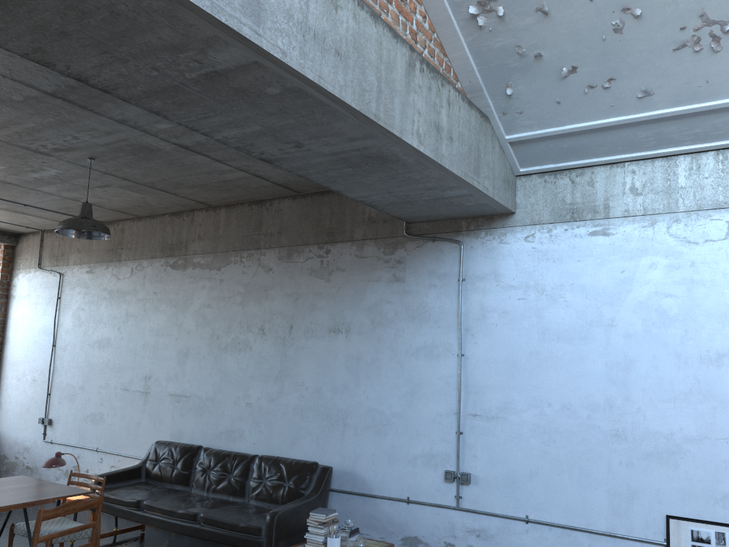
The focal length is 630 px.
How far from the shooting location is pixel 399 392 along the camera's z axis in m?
6.11

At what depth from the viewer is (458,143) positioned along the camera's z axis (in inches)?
185

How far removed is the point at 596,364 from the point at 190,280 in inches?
194

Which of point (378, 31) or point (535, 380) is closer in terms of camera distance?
point (378, 31)

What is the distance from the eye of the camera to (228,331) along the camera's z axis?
7417 mm

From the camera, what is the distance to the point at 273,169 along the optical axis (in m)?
6.24

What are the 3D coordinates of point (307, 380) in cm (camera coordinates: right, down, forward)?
(-61, 114, 671)

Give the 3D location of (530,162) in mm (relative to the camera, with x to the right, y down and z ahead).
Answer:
(1472, -986, 5589)

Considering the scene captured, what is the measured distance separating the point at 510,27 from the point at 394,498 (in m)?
4.21

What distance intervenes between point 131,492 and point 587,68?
5.96 m

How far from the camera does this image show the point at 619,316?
5125mm

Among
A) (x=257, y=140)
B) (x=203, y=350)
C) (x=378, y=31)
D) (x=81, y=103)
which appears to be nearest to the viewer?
(x=378, y=31)

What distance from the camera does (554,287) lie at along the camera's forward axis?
5.44 m

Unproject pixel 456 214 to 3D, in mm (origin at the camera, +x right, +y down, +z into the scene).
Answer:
(855, -545, 5858)

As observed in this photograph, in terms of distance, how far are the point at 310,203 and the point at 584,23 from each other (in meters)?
3.55

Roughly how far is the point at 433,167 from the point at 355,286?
2316 mm

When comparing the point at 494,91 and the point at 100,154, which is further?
the point at 100,154

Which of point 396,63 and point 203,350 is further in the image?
point 203,350

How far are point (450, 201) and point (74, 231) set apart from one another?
3.67m

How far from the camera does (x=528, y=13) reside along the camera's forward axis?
172 inches

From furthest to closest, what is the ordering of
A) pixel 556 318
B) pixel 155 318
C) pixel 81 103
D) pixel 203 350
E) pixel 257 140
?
pixel 155 318 > pixel 203 350 > pixel 556 318 > pixel 81 103 > pixel 257 140

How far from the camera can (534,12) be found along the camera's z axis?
14.3ft

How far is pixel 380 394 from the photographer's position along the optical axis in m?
6.21
